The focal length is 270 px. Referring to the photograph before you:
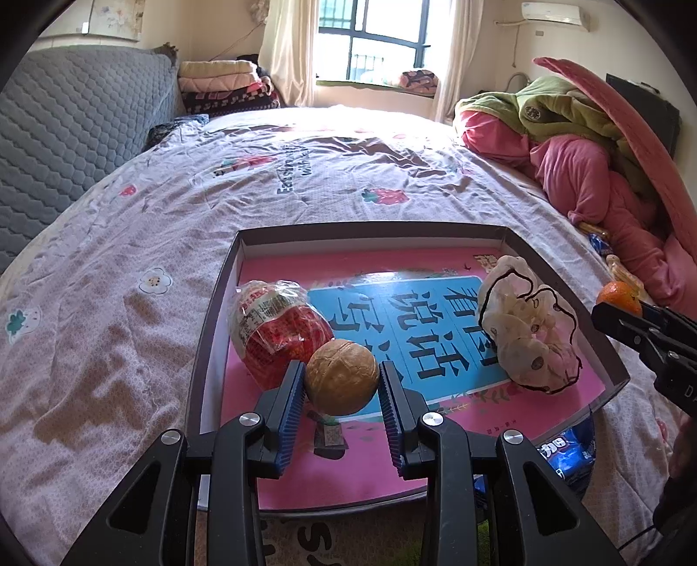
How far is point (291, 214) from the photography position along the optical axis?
12.44 inches

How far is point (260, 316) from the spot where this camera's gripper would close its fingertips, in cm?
5.1

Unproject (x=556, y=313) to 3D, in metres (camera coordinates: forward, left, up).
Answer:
(0.156, -0.159, -0.011)

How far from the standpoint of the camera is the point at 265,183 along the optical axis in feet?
1.22

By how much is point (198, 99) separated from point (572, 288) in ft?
6.32

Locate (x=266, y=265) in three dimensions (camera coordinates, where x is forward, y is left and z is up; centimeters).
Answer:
(24.0, 7.2, 3.1)

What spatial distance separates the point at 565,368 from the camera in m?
0.14

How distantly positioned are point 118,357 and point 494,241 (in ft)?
1.29

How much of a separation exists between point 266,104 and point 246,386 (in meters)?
1.84

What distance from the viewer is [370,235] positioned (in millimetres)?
261

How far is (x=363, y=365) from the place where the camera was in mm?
106

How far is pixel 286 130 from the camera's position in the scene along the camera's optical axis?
639mm

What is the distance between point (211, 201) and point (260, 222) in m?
0.10

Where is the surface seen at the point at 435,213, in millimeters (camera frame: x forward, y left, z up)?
(354, -129, 121)

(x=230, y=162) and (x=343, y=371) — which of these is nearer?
(x=343, y=371)

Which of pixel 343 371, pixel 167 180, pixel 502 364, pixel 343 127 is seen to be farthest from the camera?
pixel 343 127

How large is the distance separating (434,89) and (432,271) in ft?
10.04

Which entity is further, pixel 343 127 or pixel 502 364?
pixel 343 127

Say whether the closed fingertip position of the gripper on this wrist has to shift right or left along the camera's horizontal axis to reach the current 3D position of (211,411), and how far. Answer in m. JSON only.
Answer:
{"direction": "left", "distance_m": 0.075}

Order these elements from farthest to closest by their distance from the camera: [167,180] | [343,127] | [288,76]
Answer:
[288,76] → [343,127] → [167,180]

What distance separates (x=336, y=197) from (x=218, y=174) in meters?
0.22

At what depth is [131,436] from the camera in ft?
0.39

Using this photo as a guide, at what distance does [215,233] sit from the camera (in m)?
0.27

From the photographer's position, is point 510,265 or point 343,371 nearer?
point 343,371

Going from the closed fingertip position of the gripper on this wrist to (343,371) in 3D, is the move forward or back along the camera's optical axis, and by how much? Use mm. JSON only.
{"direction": "back", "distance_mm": 27}

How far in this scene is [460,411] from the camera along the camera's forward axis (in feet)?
0.47

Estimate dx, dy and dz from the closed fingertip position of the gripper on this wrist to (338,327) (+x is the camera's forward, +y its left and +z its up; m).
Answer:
(0.063, 0.004, 0.014)
